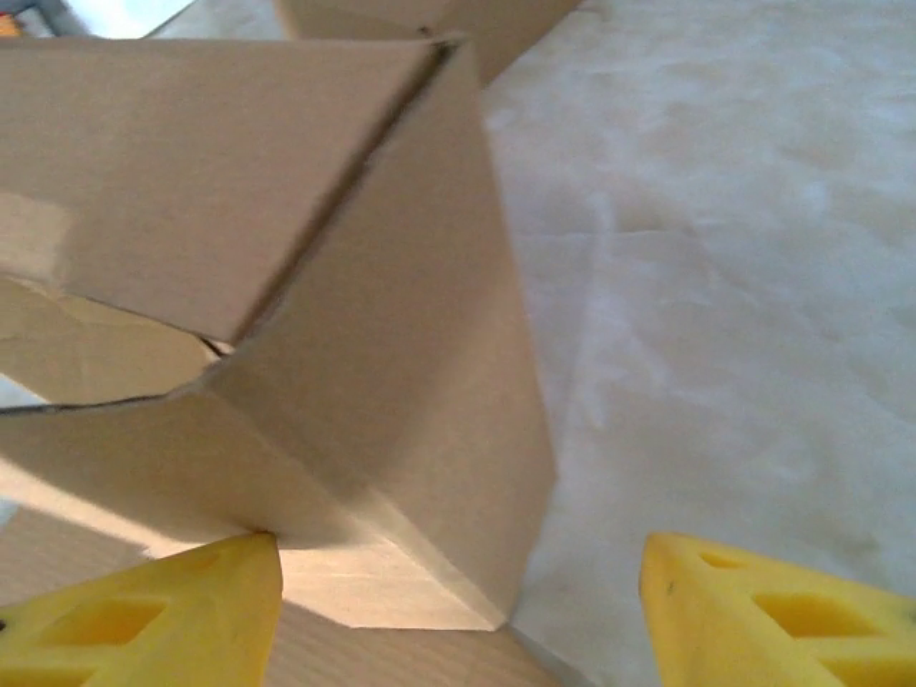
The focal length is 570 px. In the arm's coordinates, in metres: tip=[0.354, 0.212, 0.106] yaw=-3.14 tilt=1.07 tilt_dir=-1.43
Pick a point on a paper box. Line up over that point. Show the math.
Paper box: pixel (401, 357)
Spot straight below the gripper: (536, 639)
Gap right in the image ≈ 0.000 m
Gap up in the image ≈ 0.019 m
Image right, in the arm's axes = (cos(yaw), sin(yaw)) = (cos(-3.14), sin(-3.14)) = (-1.000, -0.002)
Image up, in the arm's axes = (-sin(yaw), cos(yaw)) = (0.002, -1.000)
Move = gap right × image right + gap up × image up = 0.000 × (-1.000, -0.002) + 0.019 × (0.002, -1.000) = (0.000, -0.019) m
Target = tip + move = (0.354, 0.212) + (0.000, -0.019) = (0.354, 0.193) m
Distance to move = √(0.000² + (-0.019)²) = 0.019 m
Already lined up (within 0.02 m)? 0.019 < 0.02, so yes
